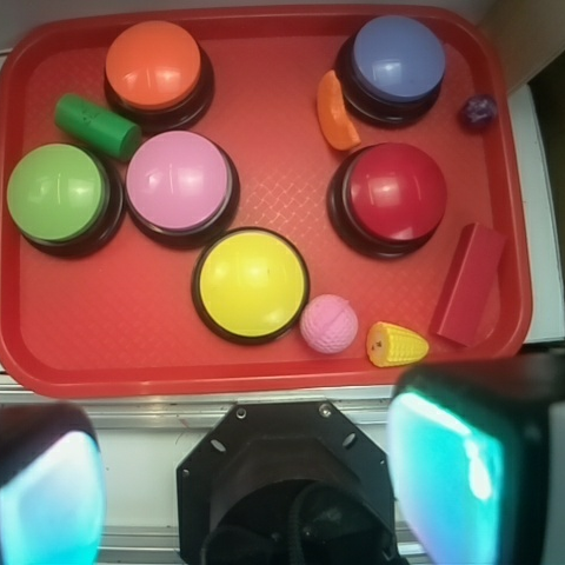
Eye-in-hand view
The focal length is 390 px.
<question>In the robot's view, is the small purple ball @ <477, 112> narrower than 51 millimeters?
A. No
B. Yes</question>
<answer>B. Yes</answer>
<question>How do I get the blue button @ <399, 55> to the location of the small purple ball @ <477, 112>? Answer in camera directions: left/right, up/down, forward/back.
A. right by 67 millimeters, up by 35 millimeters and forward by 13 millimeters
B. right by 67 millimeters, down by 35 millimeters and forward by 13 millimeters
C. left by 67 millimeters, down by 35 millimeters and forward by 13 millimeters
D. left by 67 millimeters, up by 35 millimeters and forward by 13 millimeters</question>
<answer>B. right by 67 millimeters, down by 35 millimeters and forward by 13 millimeters</answer>
